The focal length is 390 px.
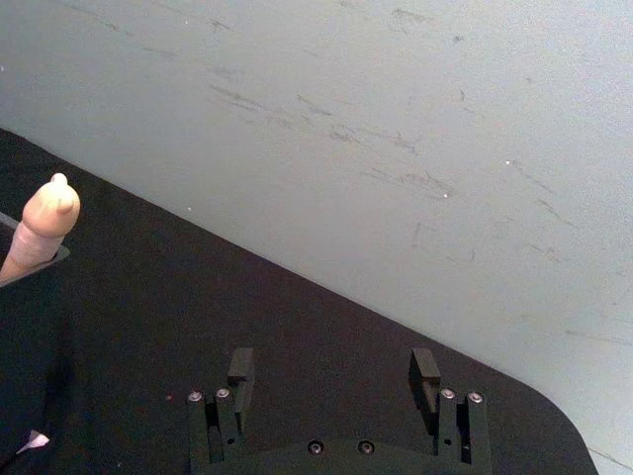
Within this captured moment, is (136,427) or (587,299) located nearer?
(136,427)

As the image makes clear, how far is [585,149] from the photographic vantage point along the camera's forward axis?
33.5 centimetres

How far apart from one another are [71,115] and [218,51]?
0.710ft

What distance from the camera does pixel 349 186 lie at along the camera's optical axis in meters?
0.407

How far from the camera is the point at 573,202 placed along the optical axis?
353 mm

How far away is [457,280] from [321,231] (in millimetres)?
153

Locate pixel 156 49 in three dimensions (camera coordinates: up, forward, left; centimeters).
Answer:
(20.1, 41.4, 16.9)

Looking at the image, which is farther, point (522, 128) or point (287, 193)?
point (287, 193)

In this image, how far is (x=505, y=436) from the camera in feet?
1.154

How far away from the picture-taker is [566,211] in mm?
357

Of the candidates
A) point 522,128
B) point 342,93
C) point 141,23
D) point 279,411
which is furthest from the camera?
point 141,23

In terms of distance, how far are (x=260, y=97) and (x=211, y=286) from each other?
199 mm

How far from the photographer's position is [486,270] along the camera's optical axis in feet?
1.303

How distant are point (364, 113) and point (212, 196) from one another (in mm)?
200

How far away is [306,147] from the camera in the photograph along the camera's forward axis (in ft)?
1.333

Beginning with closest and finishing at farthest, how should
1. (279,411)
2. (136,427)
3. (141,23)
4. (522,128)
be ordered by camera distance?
(136,427)
(279,411)
(522,128)
(141,23)

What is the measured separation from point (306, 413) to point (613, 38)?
1.245 feet

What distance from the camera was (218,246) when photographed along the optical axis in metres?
0.438

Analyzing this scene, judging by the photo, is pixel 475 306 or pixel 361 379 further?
pixel 475 306

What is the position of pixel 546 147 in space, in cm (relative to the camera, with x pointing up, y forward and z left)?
(8.0, 34.3, -20.6)

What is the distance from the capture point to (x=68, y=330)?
0.938 feet

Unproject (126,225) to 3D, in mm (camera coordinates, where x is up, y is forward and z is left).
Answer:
(13, 412, 200)

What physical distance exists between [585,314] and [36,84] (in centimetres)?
67.0
